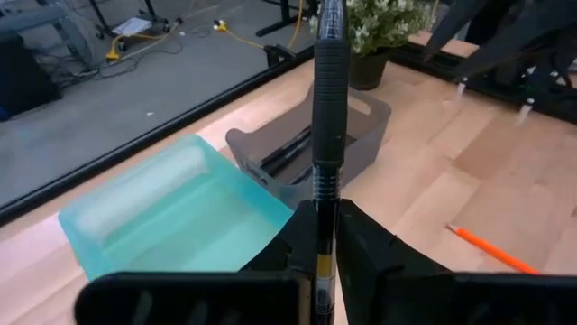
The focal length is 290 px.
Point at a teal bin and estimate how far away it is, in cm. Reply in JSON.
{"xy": [181, 217], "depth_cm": 39.3}
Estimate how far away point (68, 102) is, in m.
2.340
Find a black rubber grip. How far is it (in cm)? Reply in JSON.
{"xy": [331, 49], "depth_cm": 8.2}
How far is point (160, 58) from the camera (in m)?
2.761
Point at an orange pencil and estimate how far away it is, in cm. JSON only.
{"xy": [491, 249], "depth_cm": 32.9}
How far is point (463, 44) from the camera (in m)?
0.653
